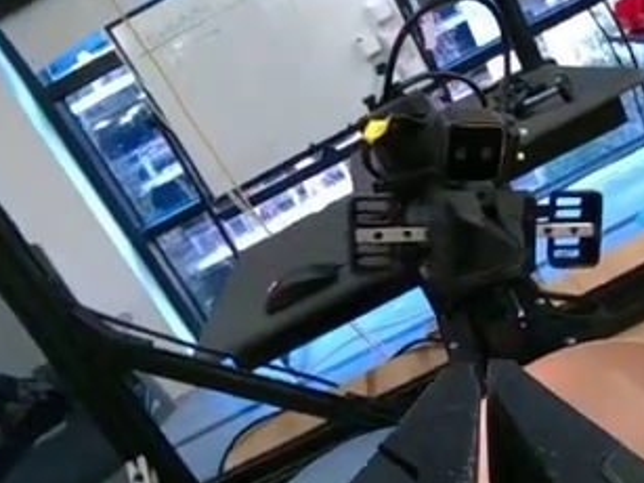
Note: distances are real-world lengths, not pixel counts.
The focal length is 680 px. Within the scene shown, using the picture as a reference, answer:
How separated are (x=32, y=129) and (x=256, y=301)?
2.68 m

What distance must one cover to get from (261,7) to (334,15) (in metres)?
0.34

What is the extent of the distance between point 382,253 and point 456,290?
16.7 centimetres

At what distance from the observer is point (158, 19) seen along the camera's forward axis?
325.7cm

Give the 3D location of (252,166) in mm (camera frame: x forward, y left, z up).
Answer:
(3374, 318, 354)

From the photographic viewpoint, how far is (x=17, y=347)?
232.1 cm

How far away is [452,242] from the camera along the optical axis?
445 mm

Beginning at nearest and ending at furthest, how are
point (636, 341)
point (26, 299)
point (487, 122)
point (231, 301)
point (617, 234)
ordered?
1. point (487, 122)
2. point (636, 341)
3. point (26, 299)
4. point (231, 301)
5. point (617, 234)

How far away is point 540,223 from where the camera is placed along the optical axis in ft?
1.58

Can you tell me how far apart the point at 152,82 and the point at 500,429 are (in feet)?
11.20

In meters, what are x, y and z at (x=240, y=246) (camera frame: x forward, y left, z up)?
(3.556, 0.400, -0.030)

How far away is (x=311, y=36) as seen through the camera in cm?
325.3

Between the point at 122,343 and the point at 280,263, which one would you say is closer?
the point at 122,343

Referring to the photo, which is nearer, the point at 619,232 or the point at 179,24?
the point at 619,232

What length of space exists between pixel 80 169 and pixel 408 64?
1727 mm

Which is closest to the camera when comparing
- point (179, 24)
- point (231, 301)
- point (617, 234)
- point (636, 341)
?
point (636, 341)

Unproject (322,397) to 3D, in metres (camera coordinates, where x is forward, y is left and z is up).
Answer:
(0.679, -0.002, -0.156)

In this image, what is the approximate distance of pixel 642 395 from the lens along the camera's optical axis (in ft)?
1.75

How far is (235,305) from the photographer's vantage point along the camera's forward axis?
3.929 feet

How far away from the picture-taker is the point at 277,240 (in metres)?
1.49

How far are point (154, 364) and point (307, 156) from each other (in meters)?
2.73

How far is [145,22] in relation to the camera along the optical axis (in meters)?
3.26
